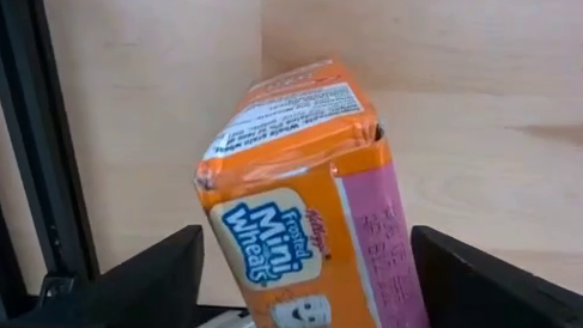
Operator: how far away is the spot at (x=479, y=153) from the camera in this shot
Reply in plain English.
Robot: The camera is separated from the spot at (x=479, y=153) by 20.6 centimeters.
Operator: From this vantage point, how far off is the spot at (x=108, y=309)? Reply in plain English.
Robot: The distance between the camera and the spot at (x=108, y=309) comes out to 6.0 centimeters.
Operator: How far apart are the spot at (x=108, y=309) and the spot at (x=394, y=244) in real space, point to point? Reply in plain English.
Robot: The spot at (x=394, y=244) lies at a distance from the spot at (x=108, y=309) of about 5.7 centimeters.
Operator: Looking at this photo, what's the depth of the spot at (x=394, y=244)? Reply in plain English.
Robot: Along the camera's viewing axis, the spot at (x=394, y=244) is 8.3 centimeters out.
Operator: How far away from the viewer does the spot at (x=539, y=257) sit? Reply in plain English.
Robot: In this image, the depth of the spot at (x=539, y=257) is roughly 22.8 centimeters.
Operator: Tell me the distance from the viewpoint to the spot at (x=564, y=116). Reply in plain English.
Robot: In camera coordinates, the spot at (x=564, y=116) has a depth of 19.6 centimeters.
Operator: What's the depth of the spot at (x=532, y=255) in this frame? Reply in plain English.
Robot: In camera coordinates, the spot at (x=532, y=255) has a depth of 22.8 centimeters.
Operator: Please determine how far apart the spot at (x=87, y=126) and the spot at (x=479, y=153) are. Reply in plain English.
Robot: The direct distance between the spot at (x=87, y=126) and the spot at (x=479, y=153) works out to 21.3 centimeters.
